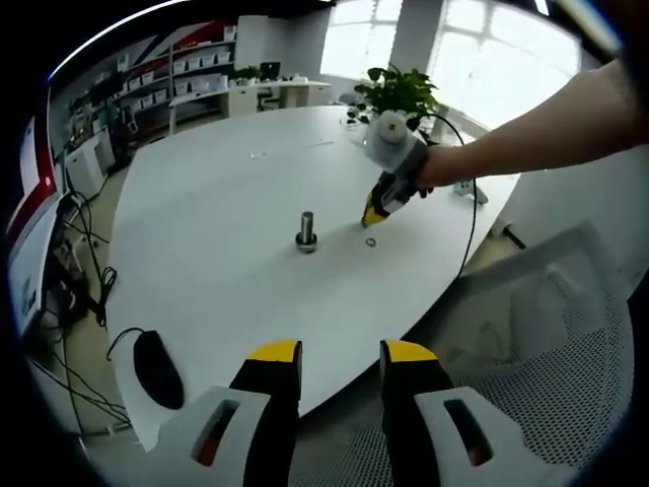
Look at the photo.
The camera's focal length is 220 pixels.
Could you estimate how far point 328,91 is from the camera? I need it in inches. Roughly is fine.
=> 110
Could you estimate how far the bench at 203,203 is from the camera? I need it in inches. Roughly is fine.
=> 16
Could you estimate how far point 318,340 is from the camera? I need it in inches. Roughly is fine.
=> 10
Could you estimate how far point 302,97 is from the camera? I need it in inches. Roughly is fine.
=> 114
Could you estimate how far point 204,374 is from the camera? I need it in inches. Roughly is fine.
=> 8
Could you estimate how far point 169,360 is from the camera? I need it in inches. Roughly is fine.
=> 7
